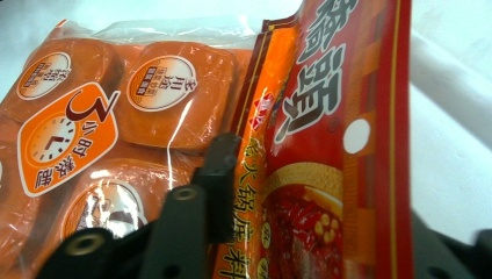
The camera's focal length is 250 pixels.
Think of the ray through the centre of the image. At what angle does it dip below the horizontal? about 64 degrees
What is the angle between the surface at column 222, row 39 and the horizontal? about 0 degrees
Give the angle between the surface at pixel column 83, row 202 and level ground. about 2 degrees
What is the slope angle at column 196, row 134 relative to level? about 16 degrees
